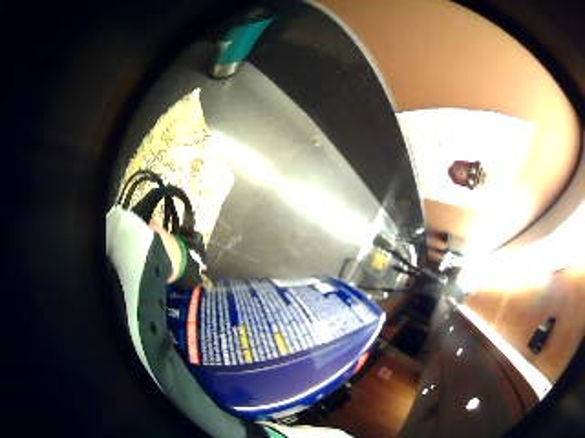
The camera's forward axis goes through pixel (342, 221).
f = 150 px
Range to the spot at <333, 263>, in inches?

21.1 in

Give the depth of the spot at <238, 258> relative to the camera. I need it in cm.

28.7 cm

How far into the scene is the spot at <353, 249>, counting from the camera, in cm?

59.8 cm

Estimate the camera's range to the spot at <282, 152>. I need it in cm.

29.7 cm

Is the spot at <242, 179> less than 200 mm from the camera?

no

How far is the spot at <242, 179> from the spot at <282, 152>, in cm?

10.8 cm

